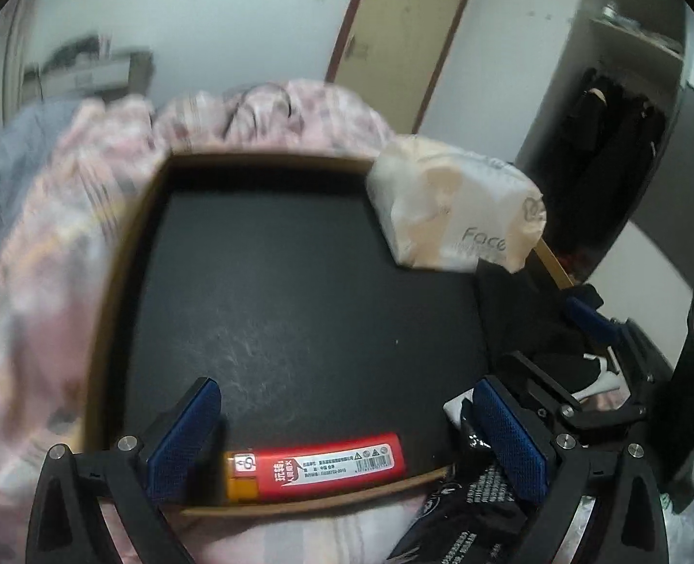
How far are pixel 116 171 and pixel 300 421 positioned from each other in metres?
0.17

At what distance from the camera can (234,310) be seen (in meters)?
0.14

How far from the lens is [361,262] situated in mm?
186

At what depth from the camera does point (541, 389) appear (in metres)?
0.10

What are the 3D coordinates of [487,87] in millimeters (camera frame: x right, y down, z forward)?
(973, -1360, 1589)

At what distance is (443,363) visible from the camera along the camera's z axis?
0.16m

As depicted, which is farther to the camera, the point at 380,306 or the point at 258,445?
the point at 380,306

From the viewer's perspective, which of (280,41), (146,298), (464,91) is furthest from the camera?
(464,91)

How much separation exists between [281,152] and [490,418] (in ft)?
0.66

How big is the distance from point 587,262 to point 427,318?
1077 millimetres

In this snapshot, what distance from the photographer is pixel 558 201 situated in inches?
35.04

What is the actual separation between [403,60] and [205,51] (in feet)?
4.57

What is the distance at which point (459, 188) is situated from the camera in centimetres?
17.6

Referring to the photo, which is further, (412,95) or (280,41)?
(412,95)

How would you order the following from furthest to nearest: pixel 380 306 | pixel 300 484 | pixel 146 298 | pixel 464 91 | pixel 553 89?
pixel 464 91 > pixel 553 89 > pixel 380 306 > pixel 146 298 > pixel 300 484

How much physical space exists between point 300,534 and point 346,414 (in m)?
0.06

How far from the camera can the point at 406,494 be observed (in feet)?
0.31

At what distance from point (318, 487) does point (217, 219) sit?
0.533ft

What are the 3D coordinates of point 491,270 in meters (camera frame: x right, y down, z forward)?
(0.103, -0.009, 0.196)

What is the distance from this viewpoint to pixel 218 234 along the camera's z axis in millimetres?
170

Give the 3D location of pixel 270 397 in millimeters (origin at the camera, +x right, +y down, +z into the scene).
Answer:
(-35, 52, 124)

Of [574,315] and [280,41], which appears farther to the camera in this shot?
[280,41]

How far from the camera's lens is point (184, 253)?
0.16 meters
